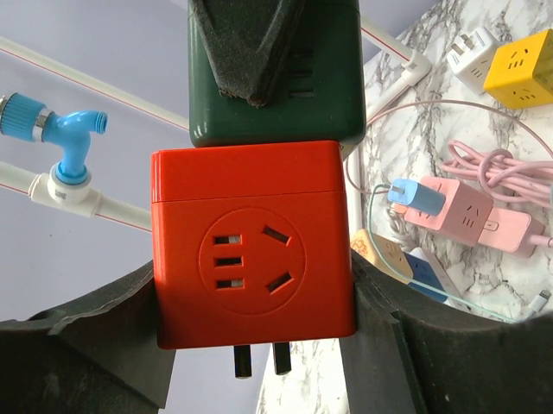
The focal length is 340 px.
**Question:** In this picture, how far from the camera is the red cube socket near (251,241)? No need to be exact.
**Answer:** Roughly 10cm from the viewpoint.

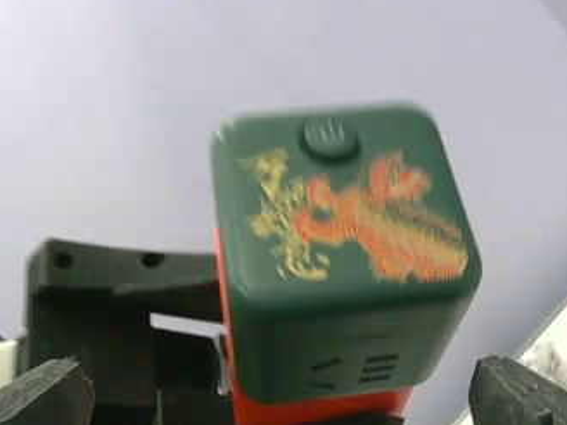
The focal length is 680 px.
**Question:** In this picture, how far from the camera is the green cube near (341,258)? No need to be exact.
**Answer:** Roughly 14cm from the viewpoint.

